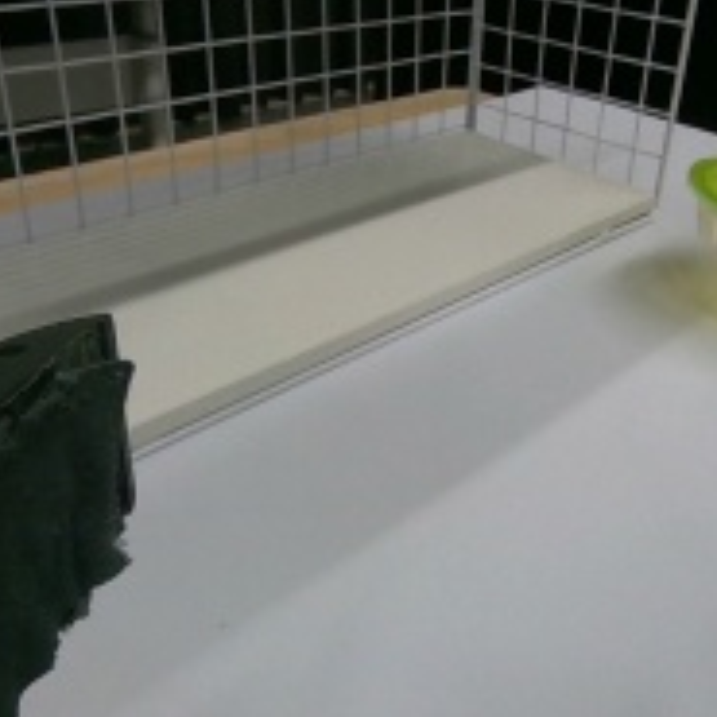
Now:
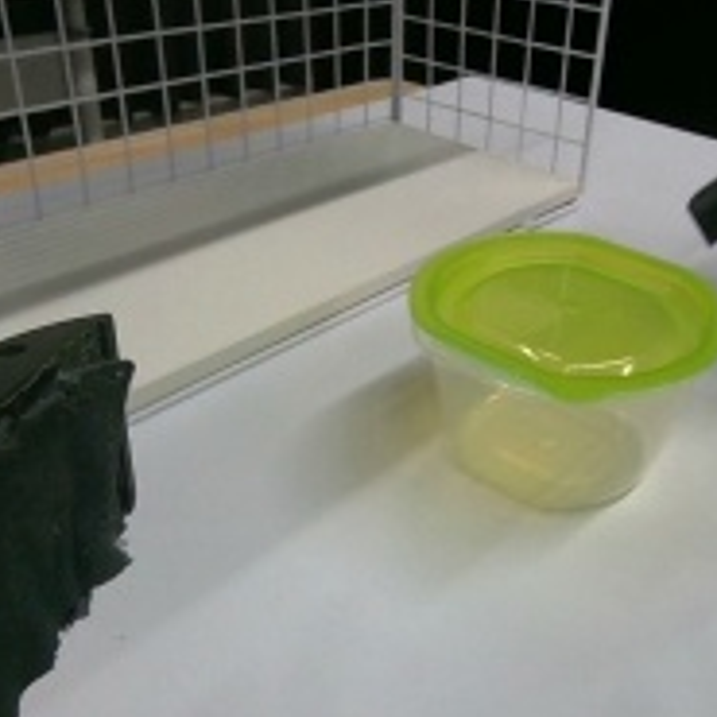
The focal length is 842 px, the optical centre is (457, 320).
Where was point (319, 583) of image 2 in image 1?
[397, 582]
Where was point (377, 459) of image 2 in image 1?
[453, 464]
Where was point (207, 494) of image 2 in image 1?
[288, 489]
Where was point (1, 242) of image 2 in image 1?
[96, 237]
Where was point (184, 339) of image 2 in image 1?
[268, 338]
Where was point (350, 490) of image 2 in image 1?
[427, 493]
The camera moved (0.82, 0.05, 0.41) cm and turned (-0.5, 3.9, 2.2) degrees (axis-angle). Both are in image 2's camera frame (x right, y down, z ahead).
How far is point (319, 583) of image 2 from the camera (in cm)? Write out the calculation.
Same point in image 1: (397, 582)
Lens distortion: small
Corrected for the turn = (397, 582) rotated by (0.5, -3.9, -2.2) degrees = (349, 579)
Disparity in x = 349 - 319 = 30 px
Pixels from centre = 349 - 457 = -108 px
Depth = (focal length × move right - pixels from centre × move ahead) / disparity = (842 × 0.82 - (-108) × 0.41) / 30 = (690.44 - (-44.28)) / 30 = 734.72 / 30 = 24.5 cm
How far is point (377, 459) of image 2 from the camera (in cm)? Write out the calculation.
Same point in image 1: (453, 464)
Lens distortion: small
Corrected for the turn = (453, 464) rotated by (0.5, -3.9, -2.2) degrees = (401, 458)
Disparity in x = 401 - 377 = 24 px
Pixels from centre = 401 - 457 = -56 px
Depth = (focal length × move right - pixels from centre × move ahead) / disparity = (842 × 0.82 - (-56) × 0.41) / 24 = (690.44 - (-22.96)) / 24 = 713.4 / 24 = 29.7 cm
